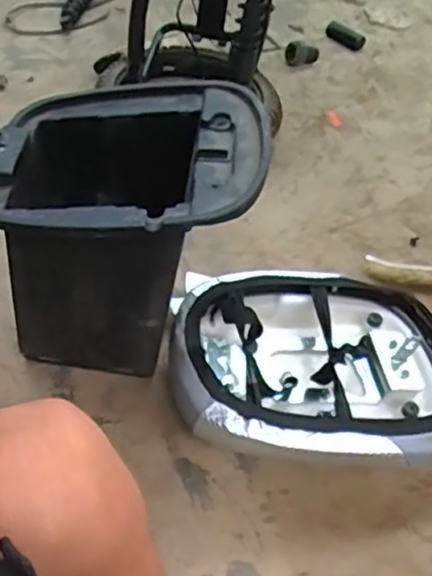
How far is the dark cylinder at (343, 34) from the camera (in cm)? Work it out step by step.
Endpoints: (326, 26), (363, 46)
Actual size: about 10.0 cm
Size in the image = sqrt((363 - 326)^2 + (46 - 26)^2) = 42 px
Focal length: about 650 px
Depth = focal length * actual size / size in the image = 650 * 10.0 / 42 = 154.8 cm
